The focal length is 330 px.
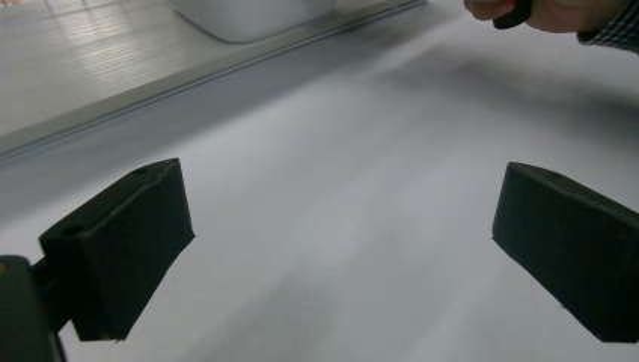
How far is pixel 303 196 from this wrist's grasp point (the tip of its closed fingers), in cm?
6.3

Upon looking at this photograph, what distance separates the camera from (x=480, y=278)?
0.15 m

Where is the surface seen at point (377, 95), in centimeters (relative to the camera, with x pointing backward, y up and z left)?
(-23.3, 6.1, -4.1)

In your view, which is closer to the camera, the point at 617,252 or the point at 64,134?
the point at 617,252

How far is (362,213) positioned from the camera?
0.17 meters

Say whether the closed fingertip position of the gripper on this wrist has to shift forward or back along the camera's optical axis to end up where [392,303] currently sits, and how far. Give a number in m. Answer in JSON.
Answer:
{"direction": "forward", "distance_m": 0.027}

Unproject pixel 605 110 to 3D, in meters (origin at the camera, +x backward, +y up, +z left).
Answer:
(-0.245, 0.053, -0.215)

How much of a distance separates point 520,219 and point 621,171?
0.587 ft

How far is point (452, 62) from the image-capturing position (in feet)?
0.89

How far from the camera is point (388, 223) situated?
16.4cm

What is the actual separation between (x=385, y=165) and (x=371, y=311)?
85 mm

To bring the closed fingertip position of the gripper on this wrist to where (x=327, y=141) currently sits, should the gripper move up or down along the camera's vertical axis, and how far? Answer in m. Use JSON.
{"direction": "up", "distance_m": 0.026}

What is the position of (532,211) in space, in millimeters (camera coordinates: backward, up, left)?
(-83, -8, -54)

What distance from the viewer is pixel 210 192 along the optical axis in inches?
6.64

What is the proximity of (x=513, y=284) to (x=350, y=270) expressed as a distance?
0.07m

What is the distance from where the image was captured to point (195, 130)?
0.646 feet

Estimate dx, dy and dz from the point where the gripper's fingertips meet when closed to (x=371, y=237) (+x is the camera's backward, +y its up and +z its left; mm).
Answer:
(-47, -25, -15)

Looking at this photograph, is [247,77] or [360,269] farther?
[247,77]

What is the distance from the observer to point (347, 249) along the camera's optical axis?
6.05 inches

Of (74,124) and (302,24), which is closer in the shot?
(74,124)

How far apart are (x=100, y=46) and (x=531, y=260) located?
27.1 cm

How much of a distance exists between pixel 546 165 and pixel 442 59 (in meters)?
0.12

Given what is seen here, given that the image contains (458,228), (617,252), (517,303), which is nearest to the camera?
(617,252)

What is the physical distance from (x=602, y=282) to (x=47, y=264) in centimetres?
10.5

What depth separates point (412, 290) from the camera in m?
0.14

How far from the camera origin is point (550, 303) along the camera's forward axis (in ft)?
0.47

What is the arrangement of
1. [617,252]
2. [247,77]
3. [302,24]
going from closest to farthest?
1. [617,252]
2. [247,77]
3. [302,24]
